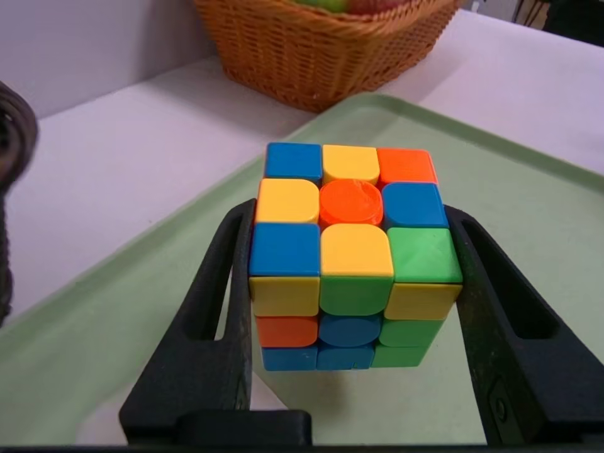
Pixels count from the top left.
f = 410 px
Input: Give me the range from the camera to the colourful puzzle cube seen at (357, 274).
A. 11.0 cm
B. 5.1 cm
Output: A
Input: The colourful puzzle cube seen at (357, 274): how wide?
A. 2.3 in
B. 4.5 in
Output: A
